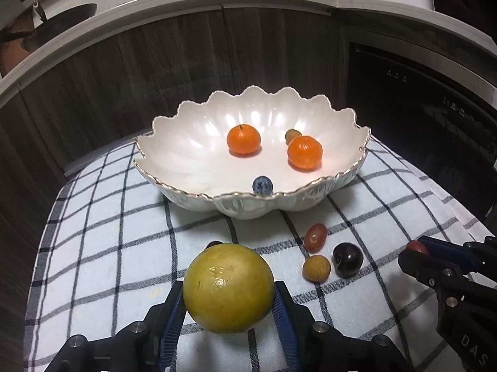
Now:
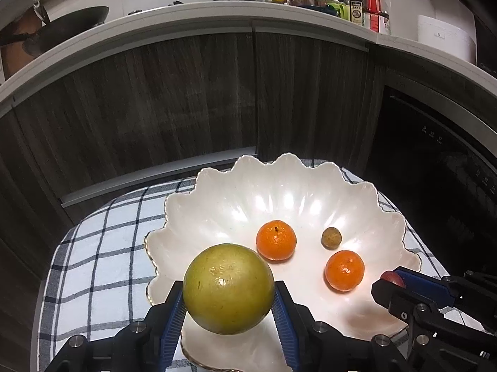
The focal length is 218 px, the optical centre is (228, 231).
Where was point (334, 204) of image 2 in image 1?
[296, 116]
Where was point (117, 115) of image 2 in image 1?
[112, 86]
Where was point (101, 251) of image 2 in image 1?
[100, 179]
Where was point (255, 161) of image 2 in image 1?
[226, 94]
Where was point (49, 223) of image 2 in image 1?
[52, 195]
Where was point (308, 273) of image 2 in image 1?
[274, 161]
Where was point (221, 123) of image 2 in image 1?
[203, 85]
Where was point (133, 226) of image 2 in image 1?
[127, 157]
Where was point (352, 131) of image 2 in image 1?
[326, 86]
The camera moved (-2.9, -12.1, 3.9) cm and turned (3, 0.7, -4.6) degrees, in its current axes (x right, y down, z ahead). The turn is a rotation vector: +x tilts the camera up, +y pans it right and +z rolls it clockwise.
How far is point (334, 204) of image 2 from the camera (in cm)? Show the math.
Match in image 1: (296, 116)
Lens distortion: too large to triangulate
Depth by eye ≈ 27.4 cm
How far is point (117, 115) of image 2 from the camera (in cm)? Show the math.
Match in image 1: (112, 86)
Lens distortion: too large to triangulate
Depth by eye ≈ 39.5 cm
